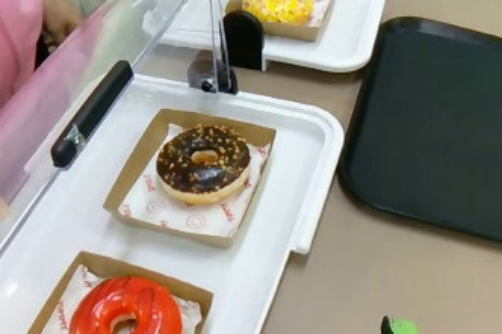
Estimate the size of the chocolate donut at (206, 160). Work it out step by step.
Actual size ≈ 9.1 cm
Edges: (156, 164), (248, 164)
Apparent size = 248 − 156 = 92 px
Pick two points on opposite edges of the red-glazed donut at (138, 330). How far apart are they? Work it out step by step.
Actual size ≈ 9.0 cm
Edges: (70, 330), (182, 330)
Apparent size = 182 − 70 = 112 px
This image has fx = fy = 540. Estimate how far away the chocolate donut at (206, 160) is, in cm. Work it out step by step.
Depth = focal length × actual size / apparent size = 540 × 9.1 / 92 = 53.4 cm
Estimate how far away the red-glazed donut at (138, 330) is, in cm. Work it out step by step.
Depth = focal length × actual size / apparent size = 540 × 9.0 / 112 = 43.4 cm
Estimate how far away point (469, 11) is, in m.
0.720
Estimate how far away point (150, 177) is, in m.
0.554
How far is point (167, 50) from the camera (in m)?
0.714
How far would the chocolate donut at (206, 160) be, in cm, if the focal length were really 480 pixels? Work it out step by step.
Depth = focal length × actual size / apparent size = 480 × 9.1 / 92 = 47.5 cm
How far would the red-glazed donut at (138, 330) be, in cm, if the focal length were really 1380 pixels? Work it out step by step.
Depth = focal length × actual size / apparent size = 1380 × 9.0 / 112 = 110.9 cm
